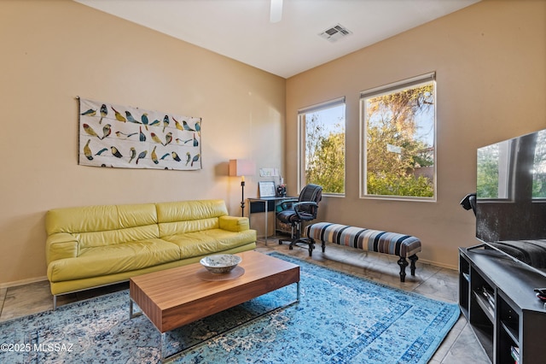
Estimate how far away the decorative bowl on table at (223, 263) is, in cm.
210.4
